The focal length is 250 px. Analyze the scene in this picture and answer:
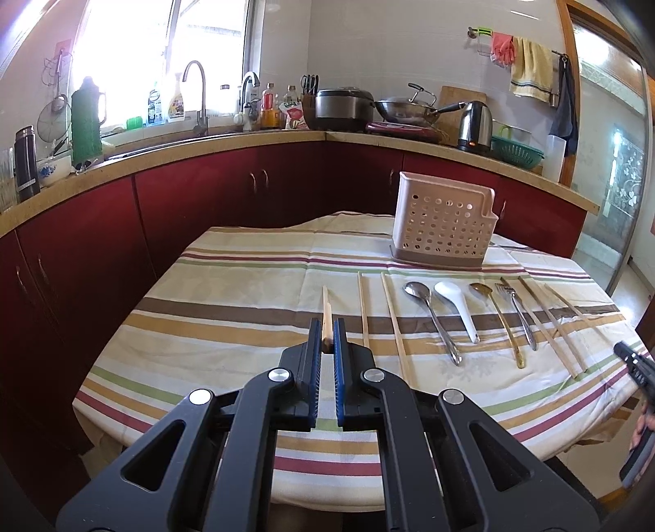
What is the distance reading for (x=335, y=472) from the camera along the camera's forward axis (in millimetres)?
147

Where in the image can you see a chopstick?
[326,311]

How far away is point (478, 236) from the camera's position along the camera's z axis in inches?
15.12

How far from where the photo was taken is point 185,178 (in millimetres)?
555

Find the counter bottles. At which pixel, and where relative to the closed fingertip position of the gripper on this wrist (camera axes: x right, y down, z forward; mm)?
(177, 106), offset (-738, -811, 765)

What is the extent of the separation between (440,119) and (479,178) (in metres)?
0.609

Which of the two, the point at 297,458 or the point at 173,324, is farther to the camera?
the point at 173,324

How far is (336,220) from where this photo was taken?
622 mm

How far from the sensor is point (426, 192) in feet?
1.168

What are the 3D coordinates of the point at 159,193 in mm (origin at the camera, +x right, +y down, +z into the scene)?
(-420, -175, 508)

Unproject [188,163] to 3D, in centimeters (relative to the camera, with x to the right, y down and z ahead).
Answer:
(-36.3, -26.0, 54.7)

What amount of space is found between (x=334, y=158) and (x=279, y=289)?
829 millimetres

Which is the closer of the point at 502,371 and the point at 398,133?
the point at 502,371

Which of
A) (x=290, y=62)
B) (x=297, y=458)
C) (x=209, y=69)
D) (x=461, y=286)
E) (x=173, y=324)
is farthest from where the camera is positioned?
(x=290, y=62)

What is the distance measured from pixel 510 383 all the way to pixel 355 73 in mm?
1735

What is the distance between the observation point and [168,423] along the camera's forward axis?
46 mm

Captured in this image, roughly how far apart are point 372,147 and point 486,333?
0.830 m

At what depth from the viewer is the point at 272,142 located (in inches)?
29.75

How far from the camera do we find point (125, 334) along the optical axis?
0.241 m
